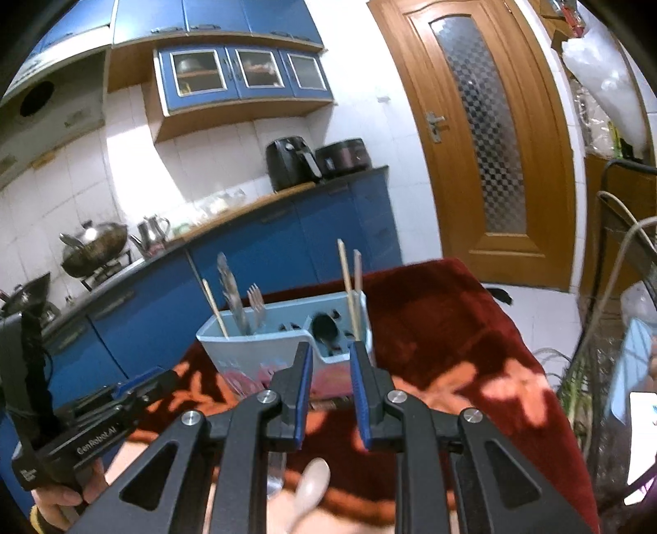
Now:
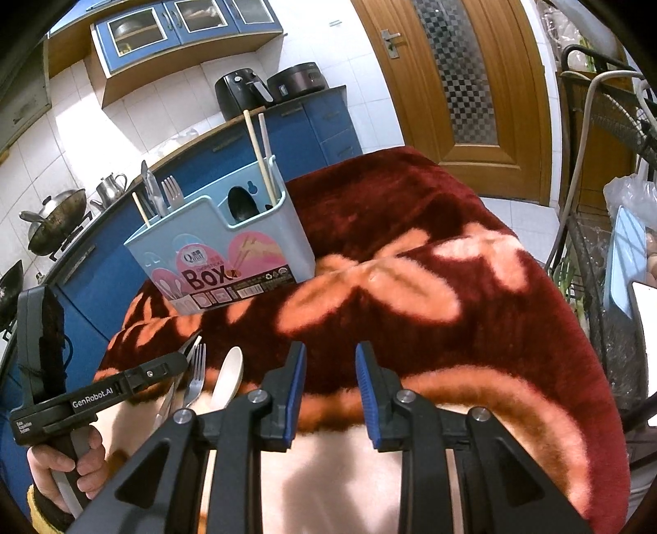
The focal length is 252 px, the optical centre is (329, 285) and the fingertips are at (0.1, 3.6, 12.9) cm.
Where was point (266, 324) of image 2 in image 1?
[343, 439]
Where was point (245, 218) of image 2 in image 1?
[330, 345]
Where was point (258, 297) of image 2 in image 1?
[331, 412]
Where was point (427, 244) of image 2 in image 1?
[475, 380]
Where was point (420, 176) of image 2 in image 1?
[472, 307]
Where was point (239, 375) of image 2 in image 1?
[325, 485]
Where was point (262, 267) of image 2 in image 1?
[341, 391]
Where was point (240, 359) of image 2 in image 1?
[326, 472]
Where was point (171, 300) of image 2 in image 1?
[238, 395]
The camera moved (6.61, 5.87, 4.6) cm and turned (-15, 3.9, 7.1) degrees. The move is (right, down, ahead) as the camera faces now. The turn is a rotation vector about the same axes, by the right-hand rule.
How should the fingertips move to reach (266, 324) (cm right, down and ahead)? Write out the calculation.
Same point in image 1: (343, 439)
Lens distortion: too large to triangulate
Depth by eye: about 20.3 cm
Right of the camera: about -5.2 cm
Down from the camera: about 3.3 cm
From the fingertips = (right, down, depth) - fingertips = (-5.2, 3.3, 20.3) - (0.1, 3.6, 12.9) = (-5.3, -0.3, 7.4) cm
Between the fingers? no
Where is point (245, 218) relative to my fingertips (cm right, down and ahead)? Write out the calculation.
Same point in image 1: (330, 345)
Lens distortion: too large to triangulate
Depth by eye: about 23.7 cm
Right of the camera: about -8.4 cm
Down from the camera: about -6.7 cm
From the fingertips = (right, down, depth) - fingertips = (-8.4, -6.7, 23.7) - (0.1, 3.6, 12.9) = (-8.5, -10.3, 10.8) cm
Between the fingers? no
